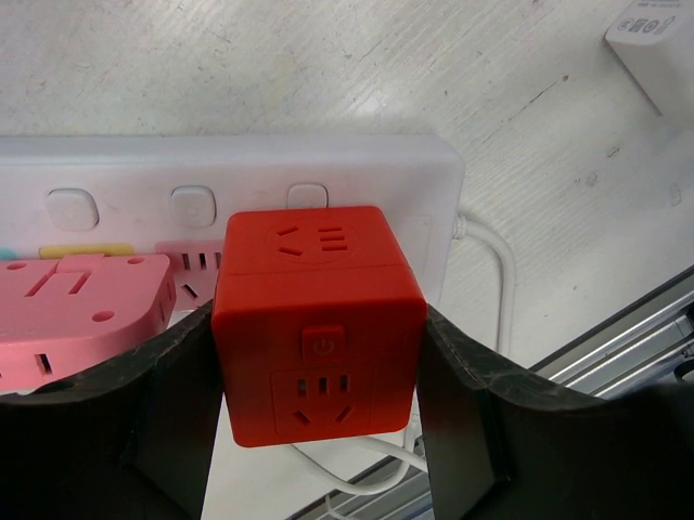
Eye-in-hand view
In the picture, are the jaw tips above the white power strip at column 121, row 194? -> no
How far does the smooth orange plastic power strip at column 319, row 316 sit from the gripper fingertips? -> 3.5 cm
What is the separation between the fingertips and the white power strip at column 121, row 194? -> 8.3 cm
